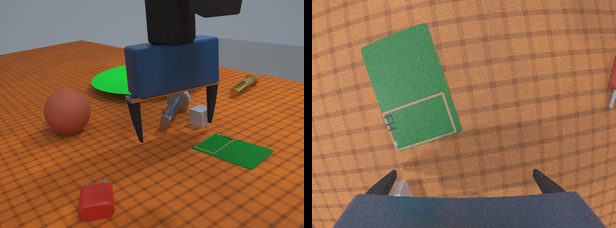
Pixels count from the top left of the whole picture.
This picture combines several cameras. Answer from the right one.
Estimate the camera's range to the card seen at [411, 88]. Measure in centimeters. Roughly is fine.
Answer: I'd estimate 16 cm.
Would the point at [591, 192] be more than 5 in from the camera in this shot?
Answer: yes
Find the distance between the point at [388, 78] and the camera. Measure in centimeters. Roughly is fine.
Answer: I'd estimate 16 cm.
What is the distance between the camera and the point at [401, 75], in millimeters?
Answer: The camera is 160 mm from the point at [401, 75].
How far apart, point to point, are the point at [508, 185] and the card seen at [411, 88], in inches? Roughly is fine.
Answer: Just about 4 in.
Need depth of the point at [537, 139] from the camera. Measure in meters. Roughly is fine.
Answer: It's 0.17 m away.
